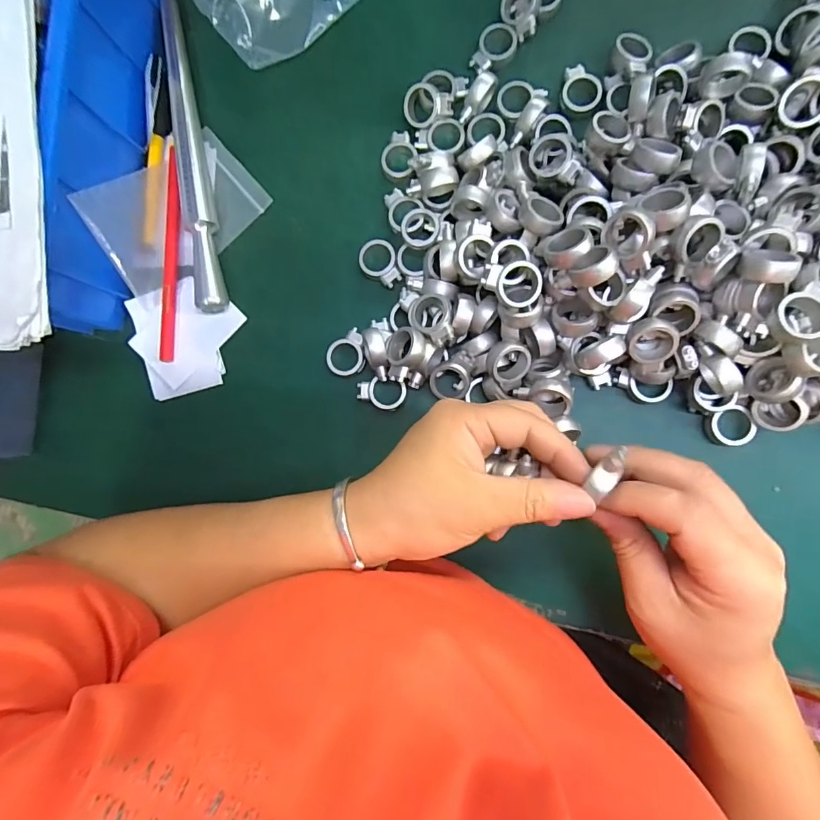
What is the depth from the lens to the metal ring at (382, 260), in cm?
31.1
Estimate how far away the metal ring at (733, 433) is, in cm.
27.8
